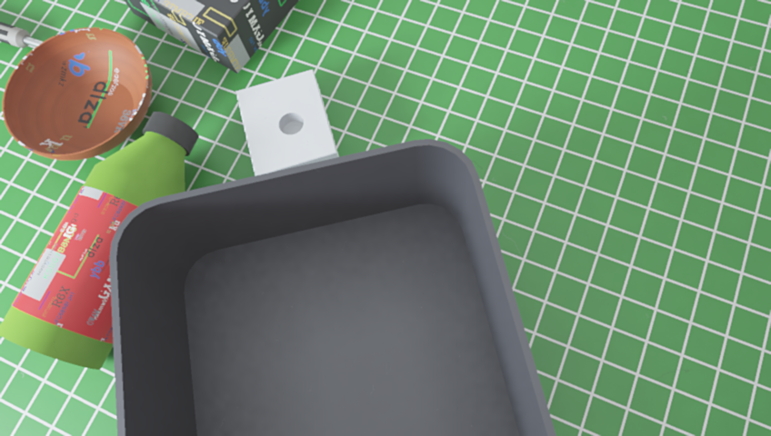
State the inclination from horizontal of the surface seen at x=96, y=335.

Approximately 70 deg

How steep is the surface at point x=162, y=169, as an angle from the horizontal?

Approximately 53 deg

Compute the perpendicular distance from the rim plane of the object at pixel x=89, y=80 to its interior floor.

Approximately 1.1 inches

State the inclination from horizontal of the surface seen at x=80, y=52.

Approximately 52 deg

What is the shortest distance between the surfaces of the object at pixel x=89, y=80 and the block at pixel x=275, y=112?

Approximately 2.2 inches

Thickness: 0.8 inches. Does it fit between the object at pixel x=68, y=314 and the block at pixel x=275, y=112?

Yes

